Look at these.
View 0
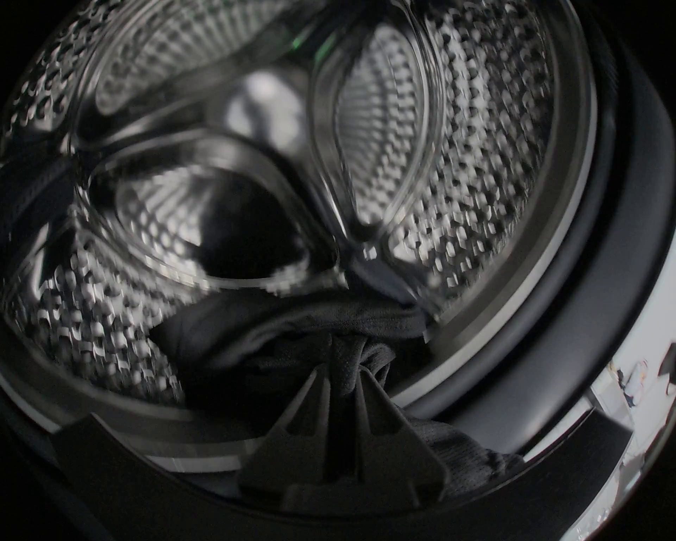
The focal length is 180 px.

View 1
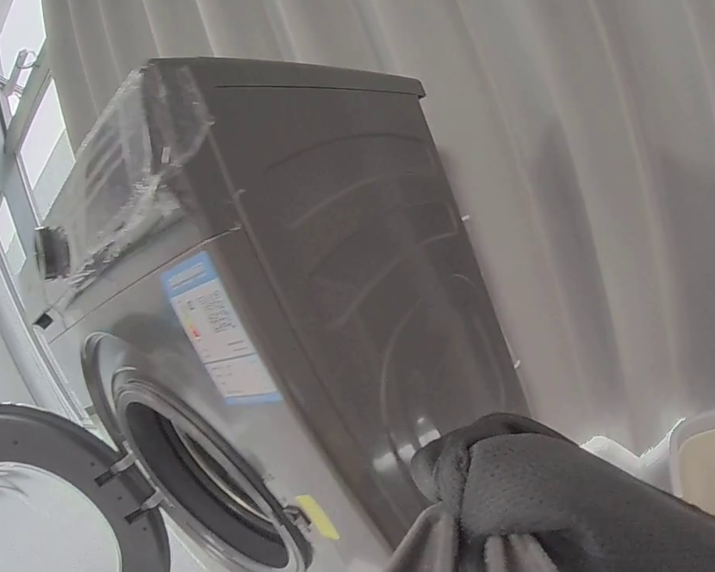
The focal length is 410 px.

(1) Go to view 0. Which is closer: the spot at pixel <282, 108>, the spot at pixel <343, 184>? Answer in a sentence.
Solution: The spot at pixel <282, 108> is nearer.
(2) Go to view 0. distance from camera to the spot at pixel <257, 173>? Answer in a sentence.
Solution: I'd estimate 17.0 cm.
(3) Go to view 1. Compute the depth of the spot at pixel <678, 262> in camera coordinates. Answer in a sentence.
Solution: Its depth is about 58.3 cm.
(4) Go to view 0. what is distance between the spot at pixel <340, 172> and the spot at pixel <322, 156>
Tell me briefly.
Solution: About 2.8 cm, straight-line.
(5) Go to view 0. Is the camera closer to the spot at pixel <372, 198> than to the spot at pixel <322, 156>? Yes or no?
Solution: No.
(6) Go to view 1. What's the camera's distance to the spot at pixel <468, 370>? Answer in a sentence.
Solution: The camera is 46.6 cm from the spot at pixel <468, 370>.
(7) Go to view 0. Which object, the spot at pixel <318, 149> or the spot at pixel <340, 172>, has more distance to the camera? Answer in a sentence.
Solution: The more distant is the spot at pixel <340, 172>.
